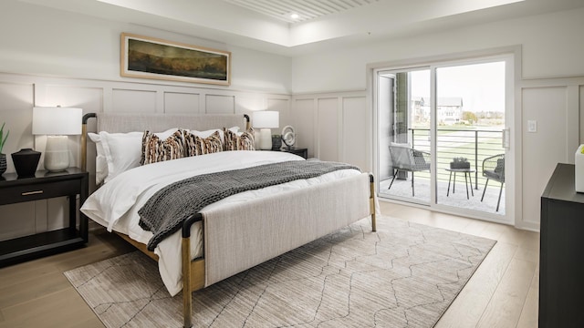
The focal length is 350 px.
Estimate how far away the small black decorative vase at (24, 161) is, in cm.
299.8
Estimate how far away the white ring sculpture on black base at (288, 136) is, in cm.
555.5
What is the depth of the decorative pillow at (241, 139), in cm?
427.3
